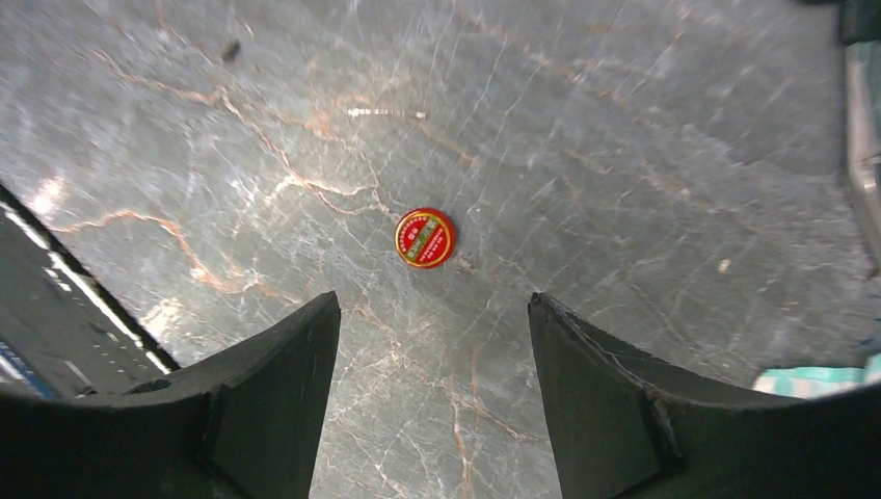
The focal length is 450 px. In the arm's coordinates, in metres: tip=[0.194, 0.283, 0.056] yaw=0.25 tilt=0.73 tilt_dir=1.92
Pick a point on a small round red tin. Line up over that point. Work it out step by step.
Small round red tin: pixel (426, 233)
Spot straight below the gripper: (444, 270)
Offset right in the image ≈ -0.007 m
Offset up in the image ≈ 0.017 m
Image right, in the arm's axes = (cos(yaw), sin(yaw)) = (cos(0.25), sin(0.25)) = (0.969, 0.247)
Image up, in the arm's axes = (-sin(yaw), cos(yaw)) = (-0.247, 0.969)
Move = offset right × image right + offset up × image up = -0.007 × (0.969, 0.247) + 0.017 × (-0.247, 0.969) = (-0.011, 0.015) m
New position = tip + move = (0.194, 0.283) + (-0.011, 0.015) = (0.183, 0.298) m
Distance to move = √((-0.011)² + 0.015²) = 0.019 m
Lined up already (within 0.02 m)? 0.019 < 0.02, so yes
